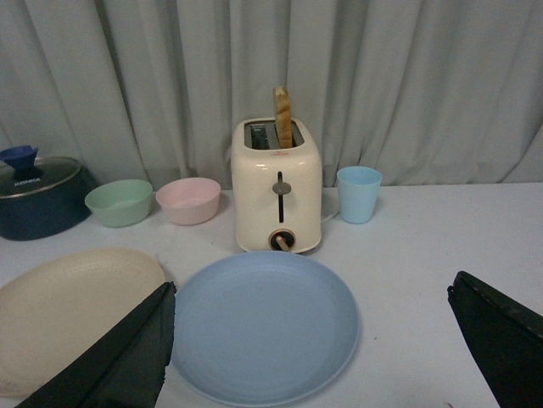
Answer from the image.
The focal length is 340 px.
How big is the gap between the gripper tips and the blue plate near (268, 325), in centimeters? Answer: 32.7 cm.
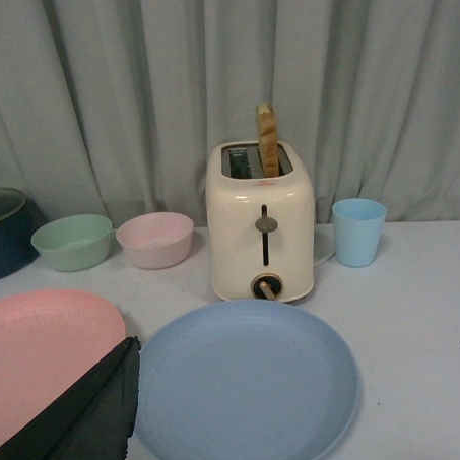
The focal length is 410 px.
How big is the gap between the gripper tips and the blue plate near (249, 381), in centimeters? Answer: 33.4 cm.
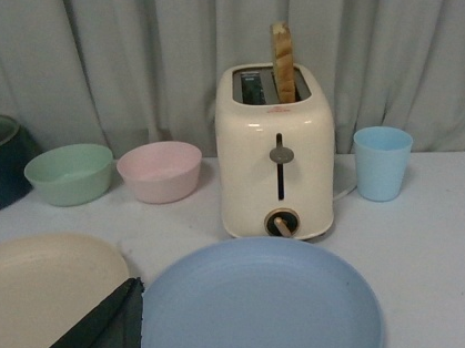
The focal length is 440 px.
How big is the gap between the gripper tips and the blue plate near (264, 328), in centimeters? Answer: 33.0 cm.
